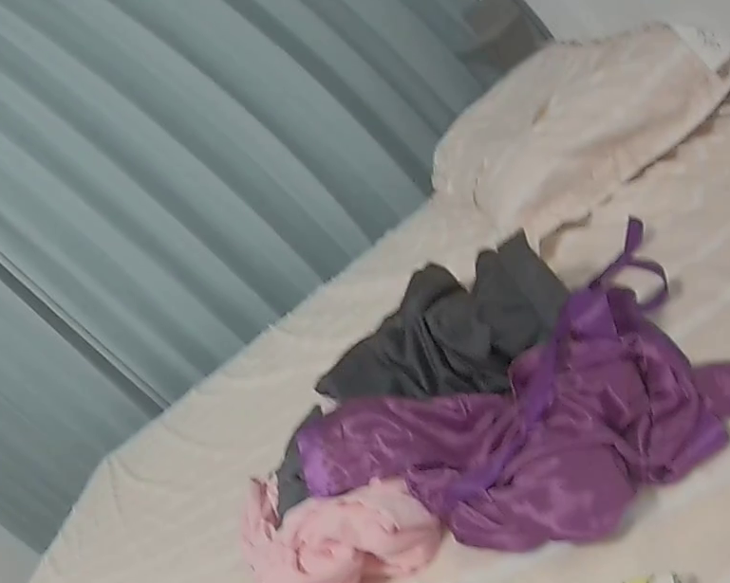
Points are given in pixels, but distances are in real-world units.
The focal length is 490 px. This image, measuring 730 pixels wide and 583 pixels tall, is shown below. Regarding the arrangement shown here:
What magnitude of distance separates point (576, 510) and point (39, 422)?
87.64 inches

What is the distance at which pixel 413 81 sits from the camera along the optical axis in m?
1.53

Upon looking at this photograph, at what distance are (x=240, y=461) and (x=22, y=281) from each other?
1.39m

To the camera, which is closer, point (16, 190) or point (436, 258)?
point (436, 258)

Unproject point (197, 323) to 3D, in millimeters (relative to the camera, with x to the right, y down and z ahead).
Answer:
(-584, 104, 1690)

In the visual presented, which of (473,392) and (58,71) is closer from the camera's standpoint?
(473,392)

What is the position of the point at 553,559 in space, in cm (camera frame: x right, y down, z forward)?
(15.1, 18.2, 33.6)

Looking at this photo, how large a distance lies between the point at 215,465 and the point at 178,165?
101.5cm

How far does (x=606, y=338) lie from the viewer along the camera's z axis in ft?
1.33

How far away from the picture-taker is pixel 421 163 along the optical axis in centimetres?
159.7

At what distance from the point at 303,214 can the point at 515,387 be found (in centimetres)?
123.6

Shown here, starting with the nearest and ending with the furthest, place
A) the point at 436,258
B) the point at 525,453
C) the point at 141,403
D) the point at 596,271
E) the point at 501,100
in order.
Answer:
the point at 525,453, the point at 596,271, the point at 436,258, the point at 501,100, the point at 141,403

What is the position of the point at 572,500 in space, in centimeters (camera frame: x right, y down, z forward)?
(15.3, 13.4, 33.3)

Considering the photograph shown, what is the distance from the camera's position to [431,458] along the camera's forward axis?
0.43 m

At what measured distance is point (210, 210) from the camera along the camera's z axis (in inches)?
61.22

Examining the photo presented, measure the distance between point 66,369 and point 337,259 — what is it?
118.0 cm

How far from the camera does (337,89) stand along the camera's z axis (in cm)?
148.9

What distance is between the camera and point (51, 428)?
1838 mm

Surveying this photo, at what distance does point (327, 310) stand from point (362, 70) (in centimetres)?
77.8

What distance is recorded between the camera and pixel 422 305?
60.4 cm

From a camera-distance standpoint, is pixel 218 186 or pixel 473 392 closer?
pixel 473 392

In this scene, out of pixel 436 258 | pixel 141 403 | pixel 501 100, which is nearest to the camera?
pixel 436 258

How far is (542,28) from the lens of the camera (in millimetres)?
1143
